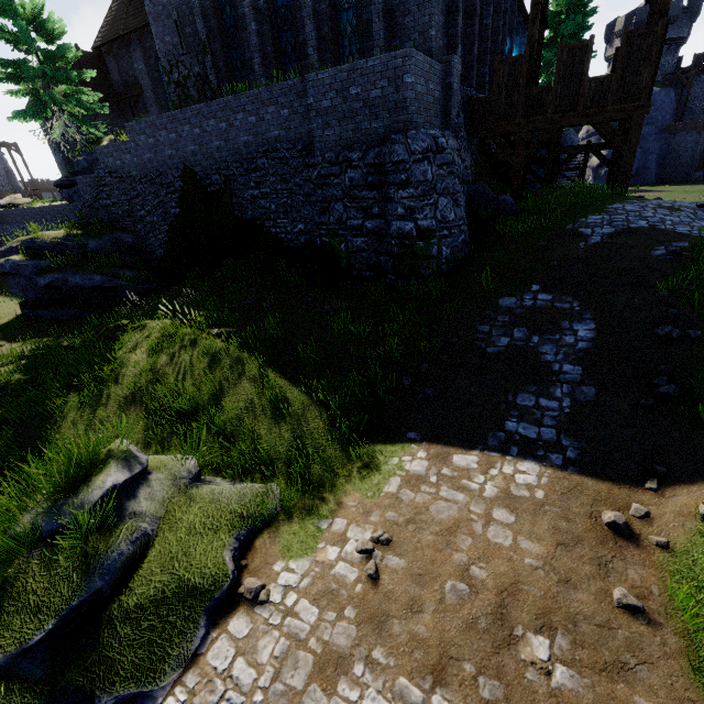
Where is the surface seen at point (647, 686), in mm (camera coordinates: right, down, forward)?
(2991, 3392, 3564)

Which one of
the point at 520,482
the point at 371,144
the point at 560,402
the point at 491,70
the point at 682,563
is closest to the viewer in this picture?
the point at 682,563

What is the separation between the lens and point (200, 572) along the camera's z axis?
494cm

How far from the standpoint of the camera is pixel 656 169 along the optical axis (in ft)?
132

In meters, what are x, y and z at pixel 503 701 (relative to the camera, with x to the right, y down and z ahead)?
(1.56, 3.61, 3.64)

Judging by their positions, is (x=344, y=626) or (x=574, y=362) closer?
(x=344, y=626)

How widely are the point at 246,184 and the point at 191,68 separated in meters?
9.86

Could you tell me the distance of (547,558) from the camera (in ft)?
15.2

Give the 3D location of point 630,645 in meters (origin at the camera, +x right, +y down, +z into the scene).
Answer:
(3.04, 3.20, 3.84)

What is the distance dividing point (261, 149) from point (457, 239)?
26.6 ft

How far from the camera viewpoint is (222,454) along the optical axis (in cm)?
751

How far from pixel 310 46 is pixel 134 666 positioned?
63.6 ft

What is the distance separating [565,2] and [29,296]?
4185 centimetres

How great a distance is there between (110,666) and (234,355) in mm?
6372

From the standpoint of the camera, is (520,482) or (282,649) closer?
(282,649)

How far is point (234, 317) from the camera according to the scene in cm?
1127

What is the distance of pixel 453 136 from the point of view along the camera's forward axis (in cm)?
1241

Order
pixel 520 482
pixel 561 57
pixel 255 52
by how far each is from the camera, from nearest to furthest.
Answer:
1. pixel 520 482
2. pixel 561 57
3. pixel 255 52

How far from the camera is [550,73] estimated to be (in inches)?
1179

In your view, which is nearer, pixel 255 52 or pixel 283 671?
pixel 283 671

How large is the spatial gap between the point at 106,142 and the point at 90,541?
23.9 m

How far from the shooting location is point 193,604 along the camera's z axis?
185 inches

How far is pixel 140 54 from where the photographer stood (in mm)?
22531
